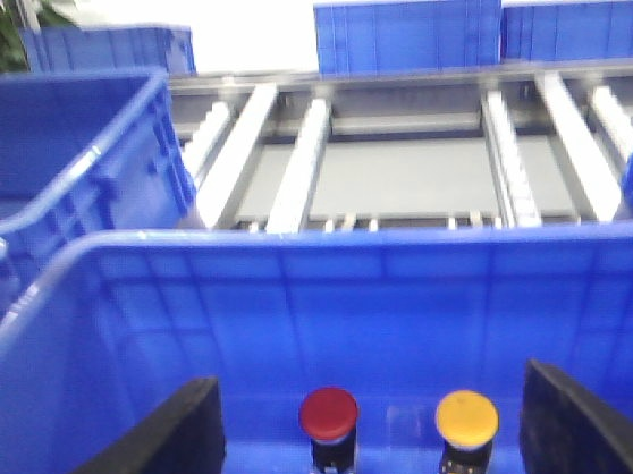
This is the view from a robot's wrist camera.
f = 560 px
### A hand sweeping in sideways from the right side of the frame would come level with which one first, the red button at 329,411 or the yellow button at 467,419?
The yellow button.

### Making a two-panel strip of the red button at 329,411 and the yellow button at 467,419 arranged as they are in the photo, which panel goes on the left, the red button at 329,411 or the yellow button at 467,419?
The red button.

